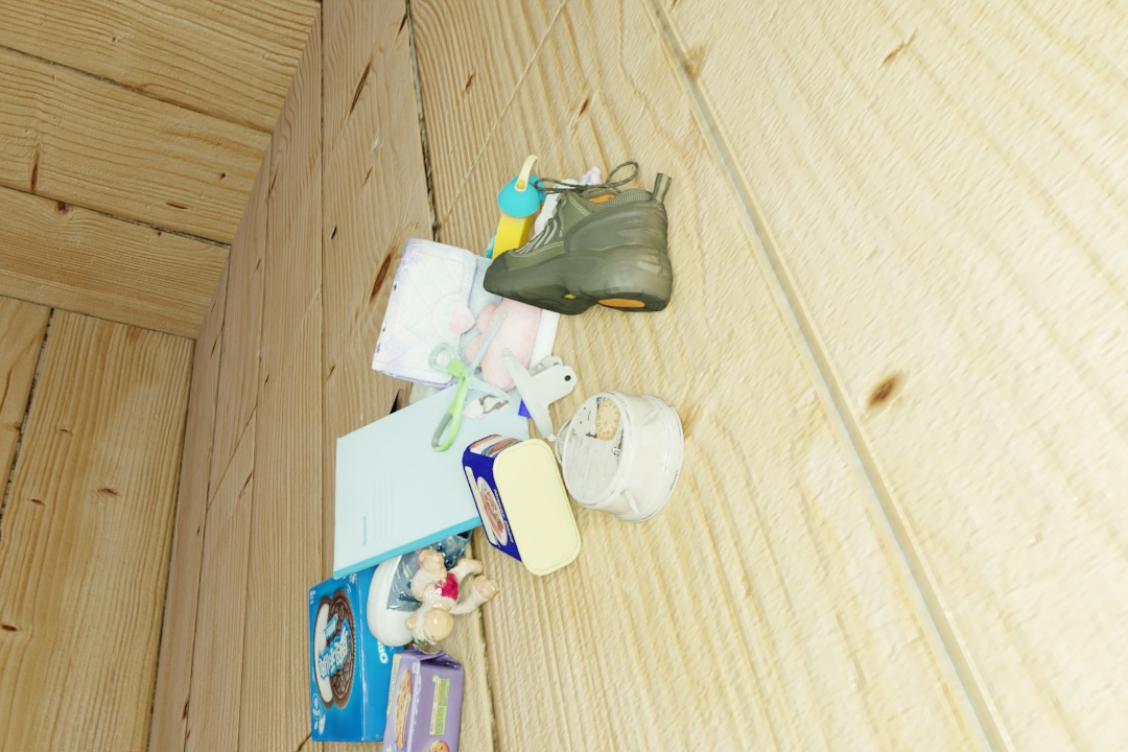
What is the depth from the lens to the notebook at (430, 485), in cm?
101.9
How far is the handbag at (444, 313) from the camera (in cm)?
109.1
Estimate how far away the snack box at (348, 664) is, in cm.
117.0
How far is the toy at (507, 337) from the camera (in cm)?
100.4
